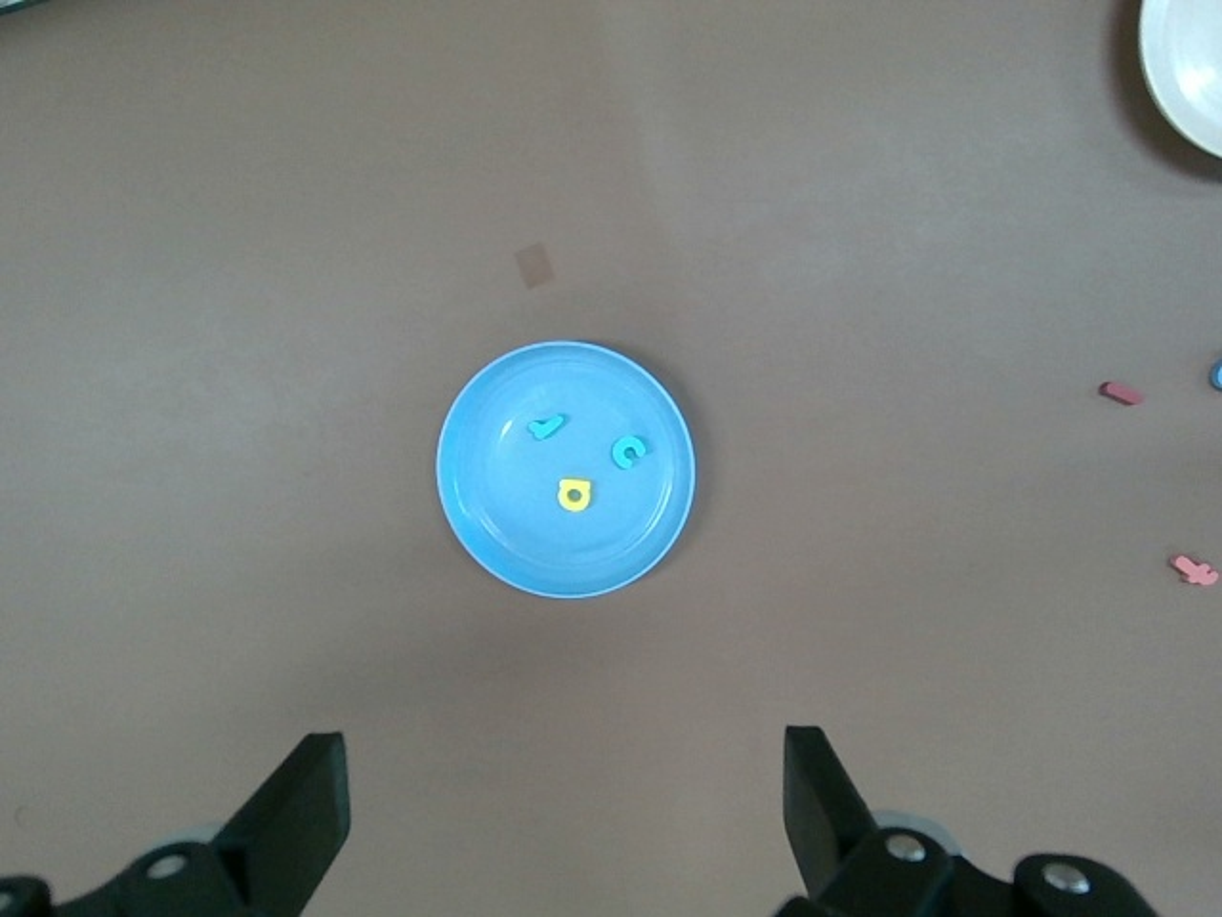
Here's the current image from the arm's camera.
Operator: how wide would u say the blue plate @ (566,457) is
A rough figure will do.
Robot: 20cm
